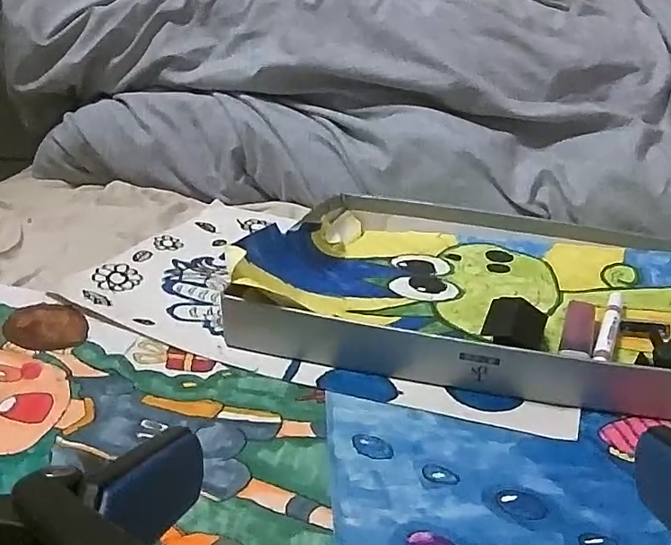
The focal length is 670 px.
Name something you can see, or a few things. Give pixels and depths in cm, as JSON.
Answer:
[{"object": "black block", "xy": [512, 323], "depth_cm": 40.9}, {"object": "crumpled grey duvet", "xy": [457, 57], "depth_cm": 64.4}, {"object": "white marker", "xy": [611, 327], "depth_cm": 44.0}, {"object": "shallow silver tin box", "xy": [502, 366], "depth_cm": 37.8}]

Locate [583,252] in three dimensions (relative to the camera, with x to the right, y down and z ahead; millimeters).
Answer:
(224, -18, 578)

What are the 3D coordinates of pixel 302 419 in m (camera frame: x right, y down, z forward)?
(-0.019, 0.081, 0.366)

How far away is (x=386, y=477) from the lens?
1.041 feet

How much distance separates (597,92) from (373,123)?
9.42 inches

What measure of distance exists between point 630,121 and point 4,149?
41.59 inches

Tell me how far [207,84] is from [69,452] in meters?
0.515

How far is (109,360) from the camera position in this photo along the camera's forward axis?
15.88 inches

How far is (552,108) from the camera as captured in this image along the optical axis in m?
0.627

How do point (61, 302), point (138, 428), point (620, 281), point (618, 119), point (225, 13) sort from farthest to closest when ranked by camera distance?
point (225, 13)
point (618, 119)
point (620, 281)
point (61, 302)
point (138, 428)

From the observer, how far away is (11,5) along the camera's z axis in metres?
0.774

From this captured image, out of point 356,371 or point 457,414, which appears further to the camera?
point 356,371

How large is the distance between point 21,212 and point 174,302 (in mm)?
280

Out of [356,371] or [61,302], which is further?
[61,302]

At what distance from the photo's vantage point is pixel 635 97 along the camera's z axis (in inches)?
25.24

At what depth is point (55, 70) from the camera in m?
0.776

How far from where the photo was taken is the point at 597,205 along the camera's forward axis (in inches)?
22.84

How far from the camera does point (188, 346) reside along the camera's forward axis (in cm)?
43.1
